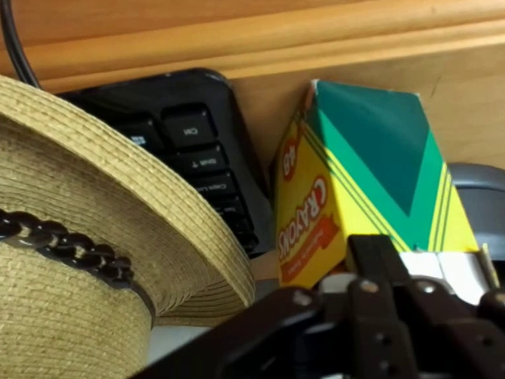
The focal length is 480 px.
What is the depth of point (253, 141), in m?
0.248
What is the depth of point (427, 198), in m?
0.191
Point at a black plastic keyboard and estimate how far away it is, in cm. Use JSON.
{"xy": [203, 150], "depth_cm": 22.0}
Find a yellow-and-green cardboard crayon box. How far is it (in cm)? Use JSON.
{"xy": [363, 173], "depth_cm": 18.9}
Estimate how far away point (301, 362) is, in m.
0.122
